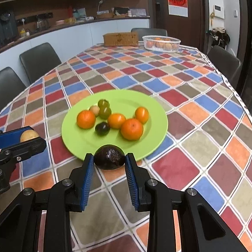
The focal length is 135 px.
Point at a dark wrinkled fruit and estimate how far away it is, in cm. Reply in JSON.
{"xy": [109, 157], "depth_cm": 11.4}
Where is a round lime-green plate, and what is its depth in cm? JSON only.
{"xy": [155, 105], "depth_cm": 29.3}
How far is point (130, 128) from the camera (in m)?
0.230
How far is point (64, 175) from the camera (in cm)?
21.1
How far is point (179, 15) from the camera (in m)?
1.474
